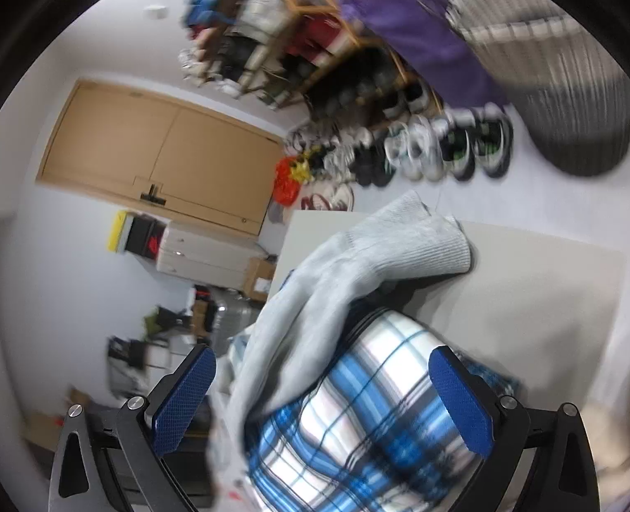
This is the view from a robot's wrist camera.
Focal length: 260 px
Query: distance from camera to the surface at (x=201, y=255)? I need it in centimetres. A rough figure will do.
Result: 139
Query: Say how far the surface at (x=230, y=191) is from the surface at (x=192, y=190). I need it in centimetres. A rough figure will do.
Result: 30
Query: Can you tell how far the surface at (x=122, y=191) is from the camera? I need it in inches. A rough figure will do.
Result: 54
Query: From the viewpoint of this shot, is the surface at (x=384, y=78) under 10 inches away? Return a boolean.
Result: False
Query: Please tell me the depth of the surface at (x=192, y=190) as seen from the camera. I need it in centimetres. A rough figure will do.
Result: 167
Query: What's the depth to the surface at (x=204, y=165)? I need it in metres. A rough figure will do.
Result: 1.68
